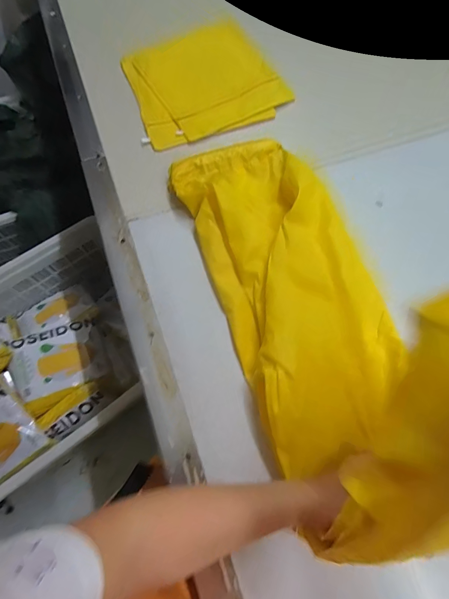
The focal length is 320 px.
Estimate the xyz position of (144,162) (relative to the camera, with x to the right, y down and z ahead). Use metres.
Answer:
(-0.156, -0.268, 0.631)

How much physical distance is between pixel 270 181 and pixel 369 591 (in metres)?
0.593

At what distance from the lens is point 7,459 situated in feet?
2.754

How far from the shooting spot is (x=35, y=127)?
1.220 metres

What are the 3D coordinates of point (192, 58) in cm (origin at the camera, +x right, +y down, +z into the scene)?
(-7.2, -54.0, 72.3)

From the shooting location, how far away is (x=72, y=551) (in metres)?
0.227

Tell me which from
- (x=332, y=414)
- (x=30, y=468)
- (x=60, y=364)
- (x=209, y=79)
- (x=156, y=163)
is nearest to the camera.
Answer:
(x=332, y=414)

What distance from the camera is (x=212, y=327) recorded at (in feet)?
1.656

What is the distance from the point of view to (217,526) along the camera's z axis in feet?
1.023

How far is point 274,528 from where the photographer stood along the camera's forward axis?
0.347 meters

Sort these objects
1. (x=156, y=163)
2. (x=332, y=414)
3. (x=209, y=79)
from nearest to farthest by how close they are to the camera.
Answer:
(x=332, y=414)
(x=156, y=163)
(x=209, y=79)

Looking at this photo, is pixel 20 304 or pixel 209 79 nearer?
pixel 209 79

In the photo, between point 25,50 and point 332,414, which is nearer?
point 332,414

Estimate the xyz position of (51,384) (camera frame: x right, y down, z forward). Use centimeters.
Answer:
(-50.6, 24.8, 94.3)

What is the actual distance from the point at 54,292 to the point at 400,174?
1124mm

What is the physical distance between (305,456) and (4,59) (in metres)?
1.605

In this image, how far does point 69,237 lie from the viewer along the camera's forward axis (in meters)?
1.096

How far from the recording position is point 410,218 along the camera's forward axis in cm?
56.7

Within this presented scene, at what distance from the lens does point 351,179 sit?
0.636m

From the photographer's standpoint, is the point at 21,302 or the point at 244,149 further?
the point at 21,302

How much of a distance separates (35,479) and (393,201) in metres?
1.315

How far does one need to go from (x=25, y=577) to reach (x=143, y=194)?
21.71 inches

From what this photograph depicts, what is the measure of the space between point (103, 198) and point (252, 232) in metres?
0.291
